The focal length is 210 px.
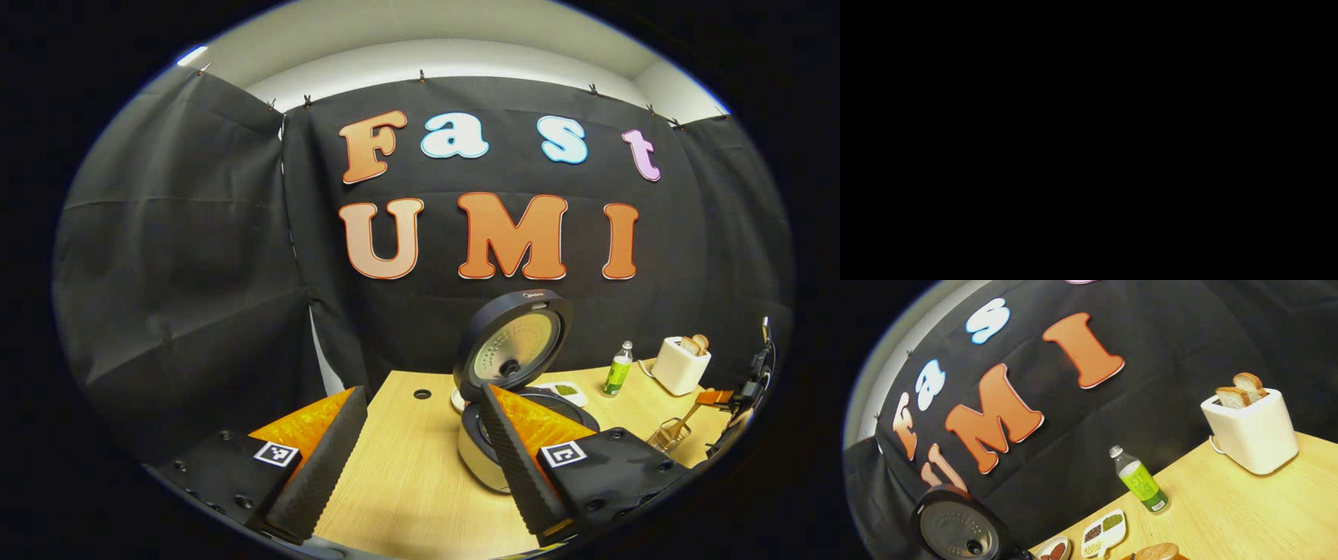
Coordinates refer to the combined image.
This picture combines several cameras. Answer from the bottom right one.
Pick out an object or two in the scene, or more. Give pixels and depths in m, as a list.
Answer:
- bottle (1139, 481): 0.447 m
- small bowl (1054, 551): 0.578 m
- divided dish (1103, 532): 0.522 m
- toaster (1252, 429): 0.287 m

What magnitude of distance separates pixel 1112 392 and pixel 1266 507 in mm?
579

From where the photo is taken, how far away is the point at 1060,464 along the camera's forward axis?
744 mm

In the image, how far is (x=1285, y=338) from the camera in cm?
42.2

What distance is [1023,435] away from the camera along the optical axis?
0.742 metres

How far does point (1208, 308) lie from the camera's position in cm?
59.6

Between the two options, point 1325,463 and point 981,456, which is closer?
point 1325,463

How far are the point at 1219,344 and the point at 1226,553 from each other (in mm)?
738

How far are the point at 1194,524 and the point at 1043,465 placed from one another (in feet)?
1.862

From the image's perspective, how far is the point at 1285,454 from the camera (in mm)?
271

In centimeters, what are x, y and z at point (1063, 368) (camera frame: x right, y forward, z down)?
(-9.5, 70.0, -20.1)

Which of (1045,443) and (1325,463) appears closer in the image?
(1325,463)

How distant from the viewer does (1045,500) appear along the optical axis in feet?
2.538

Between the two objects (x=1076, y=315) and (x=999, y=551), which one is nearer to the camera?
(x=999, y=551)

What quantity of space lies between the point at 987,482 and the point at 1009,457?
188 mm

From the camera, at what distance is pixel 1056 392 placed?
712 millimetres

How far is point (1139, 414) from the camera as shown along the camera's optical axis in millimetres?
690

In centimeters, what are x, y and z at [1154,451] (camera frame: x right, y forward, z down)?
(22.6, 70.0, 12.6)
